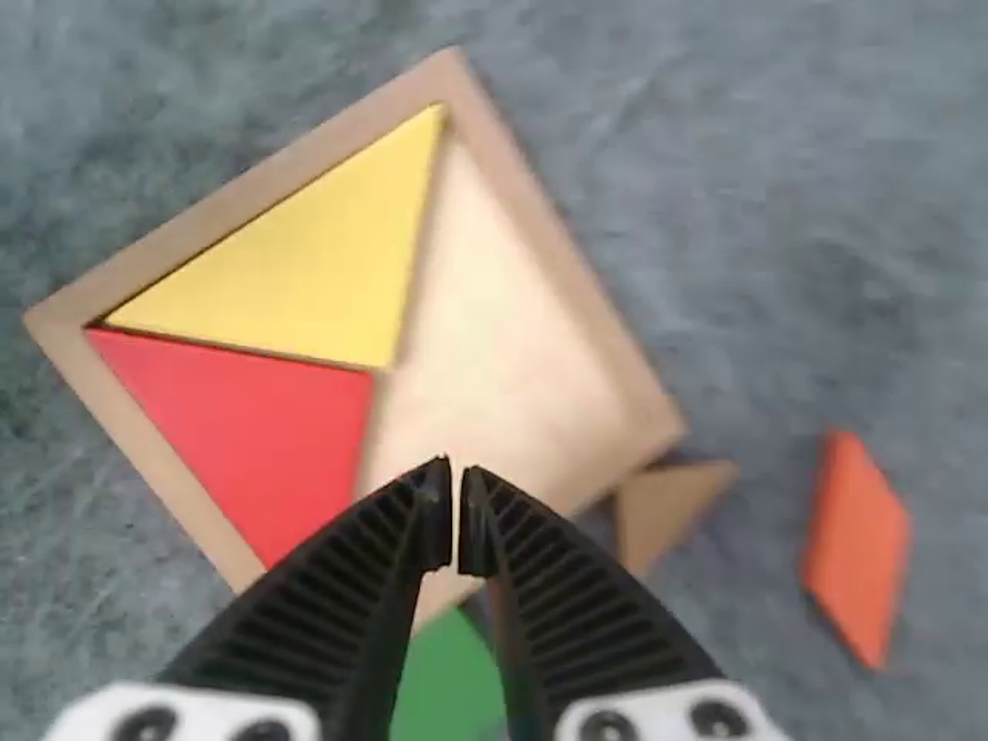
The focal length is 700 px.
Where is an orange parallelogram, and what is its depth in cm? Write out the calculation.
Position in the image: (854, 545)
Edge pixels: (809, 539), (906, 559)
Span in the image = √((906 − 809)² + (559 − 539)²) = 99 px
Physical span ≈ 3.0 cm
Depth = focal length × physical span ÷ span in the image = 700 × 3.0 ÷ 99 = 21.2 cm
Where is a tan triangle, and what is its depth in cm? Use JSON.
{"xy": [669, 500], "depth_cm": 19.7}
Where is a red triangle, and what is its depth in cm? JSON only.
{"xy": [233, 425], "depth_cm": 17.5}
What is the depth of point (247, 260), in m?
0.177
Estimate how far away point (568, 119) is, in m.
0.198
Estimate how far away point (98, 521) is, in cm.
18.0
